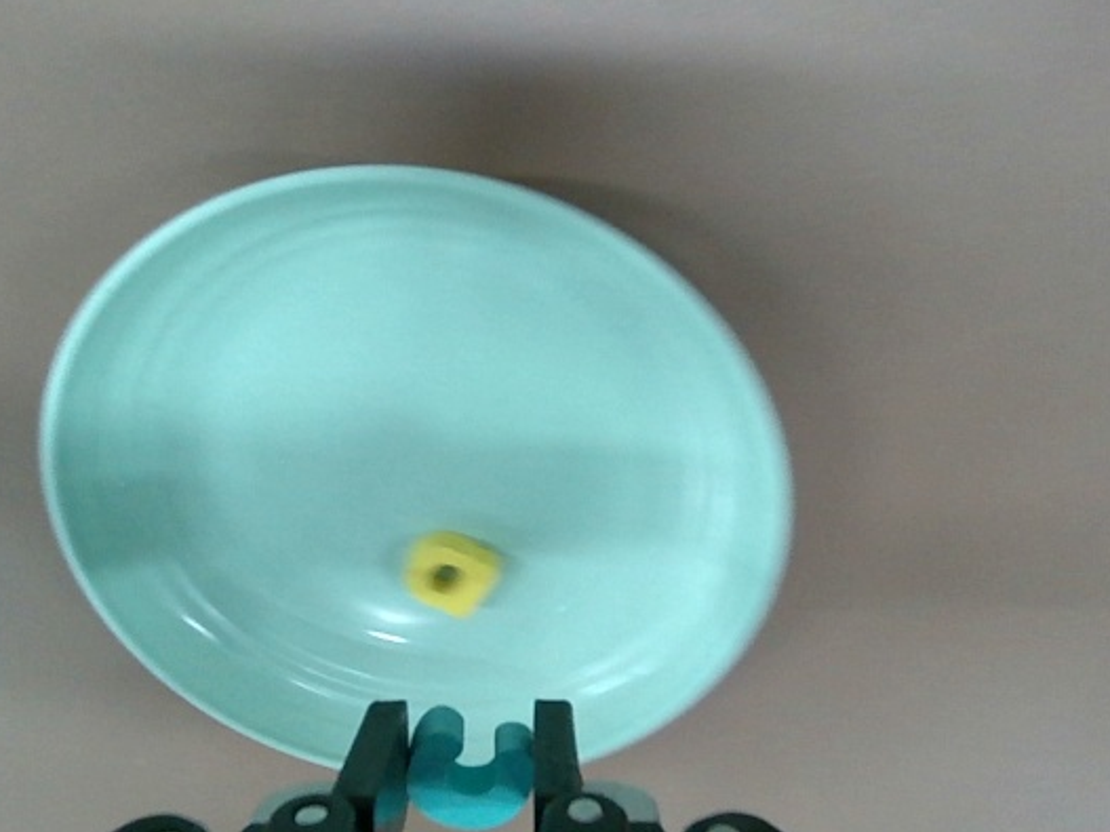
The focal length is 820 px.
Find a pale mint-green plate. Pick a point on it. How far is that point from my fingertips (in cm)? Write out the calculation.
Where the fingertips would meet: at (467, 747), depth ≈ 16.4 cm
Pale mint-green plate: at (350, 361), depth ≈ 22.0 cm
Forward = object depth − fingertip depth = 22.0 − 16.4 = 5.6 cm
Right of the fingertips ≈ -3.5 cm
Down from the fingertips ≈ -8.3 cm
Straight-line distance = √(forward² + right² + down²) = √(5.6² + (-3.5)² + (-8.3)²) = 10.6 cm
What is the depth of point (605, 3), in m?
0.180
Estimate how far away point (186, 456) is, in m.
0.234
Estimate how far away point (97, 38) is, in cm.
18.8
